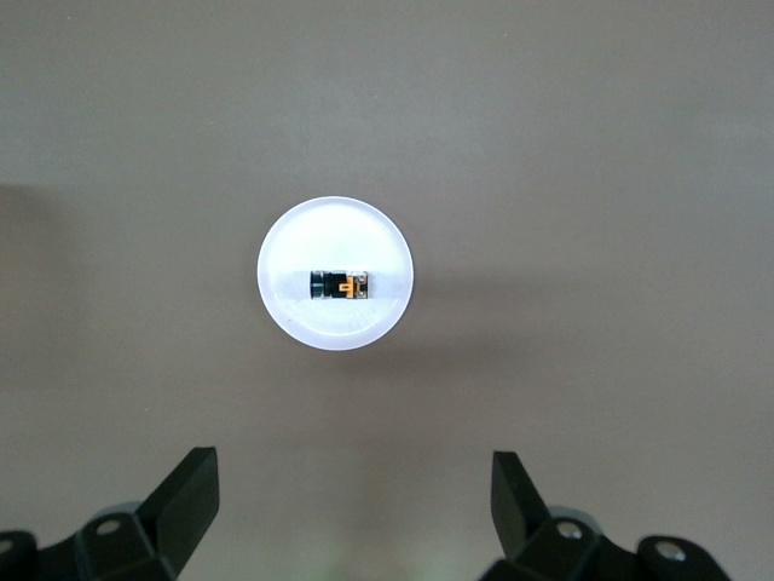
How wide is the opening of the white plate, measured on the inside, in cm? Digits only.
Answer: 18
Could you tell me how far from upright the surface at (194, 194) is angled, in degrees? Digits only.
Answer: 90
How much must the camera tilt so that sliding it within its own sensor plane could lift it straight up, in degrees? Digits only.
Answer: 79
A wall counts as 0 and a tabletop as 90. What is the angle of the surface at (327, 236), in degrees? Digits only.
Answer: 89
